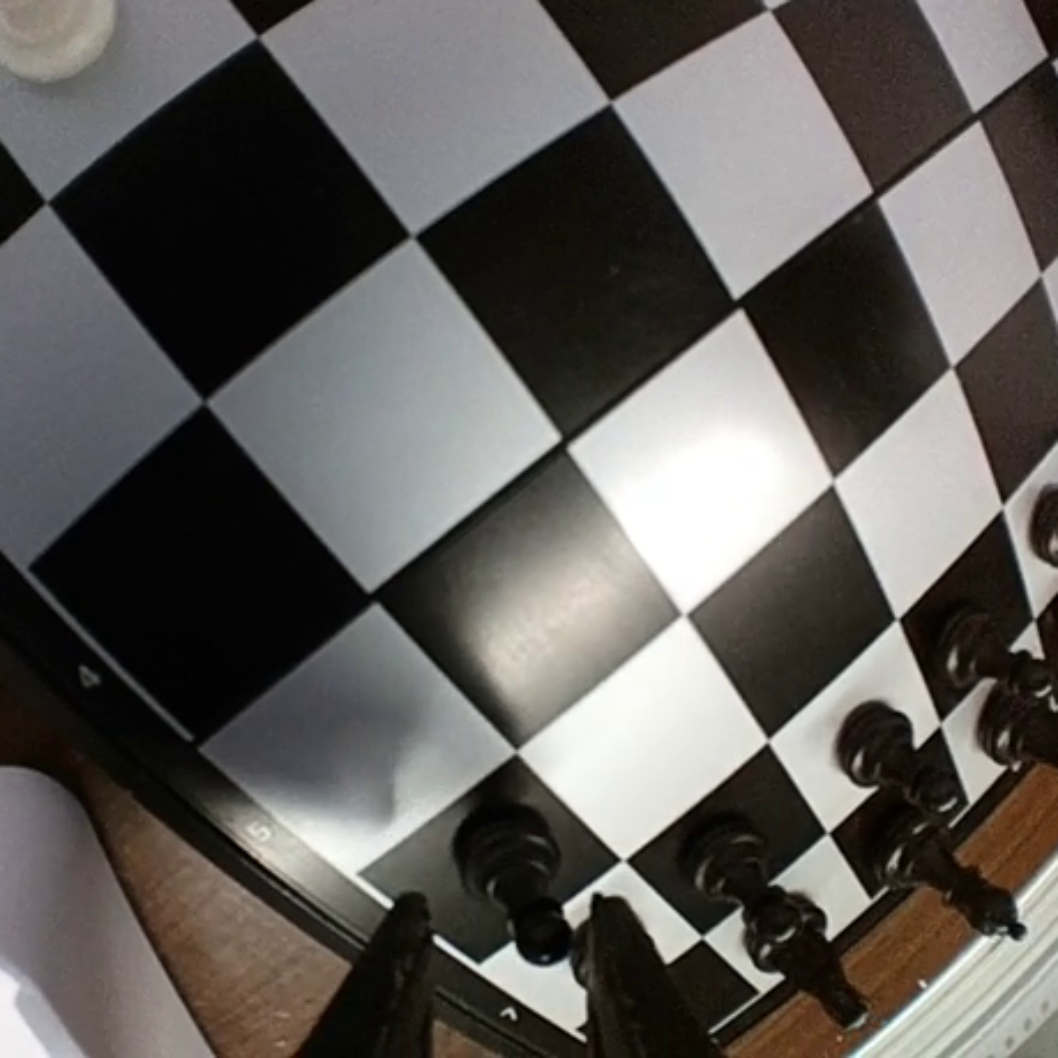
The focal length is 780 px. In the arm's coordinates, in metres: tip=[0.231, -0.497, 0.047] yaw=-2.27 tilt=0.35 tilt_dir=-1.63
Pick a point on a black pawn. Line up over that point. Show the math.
Black pawn: at (508, 856)
Going straight down, the gripper lands at: (509, 923)
Offset right in the image ≈ 0.003 m
Offset up in the image ≈ 0.003 m
Image right, in the arm's axes = (cos(yaw), sin(yaw)) = (cos(-2.27), sin(-2.27)) = (-0.644, -0.765)
Image up, in the arm's axes = (-sin(yaw), cos(yaw)) = (0.765, -0.644)
Move = offset right · image right + offset up · image up = 0.003 · (-0.644, -0.765) + 0.003 · (0.765, -0.644) = (0.000, -0.004) m
Target = tip + move = (0.231, -0.497) + (0.000, -0.004) = (0.231, -0.501) m
Distance to move = √(0.000² + (-0.004)²) = 0.004 m
Lined up already (within 0.02 m)? 0.004 < 0.02, so yes
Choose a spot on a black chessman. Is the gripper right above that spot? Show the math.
Black chessman: at (722, 860)
Going straight down, the gripper lands at: (509, 923)
Offset right in the image ≈ 0.042 m
Offset up in the image ≈ -0.009 m (as if seen from straight overhead; perspective puts the point's pixel above the landing spot)
Image right, in the arm's axes = (cos(yaw), sin(yaw)) = (cos(-2.27), sin(-2.27)) = (-0.644, -0.765)
Image up, in the arm's axes = (-sin(yaw), cos(yaw)) = (0.765, -0.644)
Move = offset right · image right + offset up · image up = 0.042 · (-0.644, -0.765) + (-0.009) · (0.765, -0.644) = (-0.034, -0.026) m
Target = tip + move = (0.231, -0.497) + (-0.034, -0.026) = (0.197, -0.523) m
Distance to move = √((-0.034)² + (-0.026)²) = 0.043 m
Lined up (within 0.02 m)? 0.043 ≥ 0.02, so no
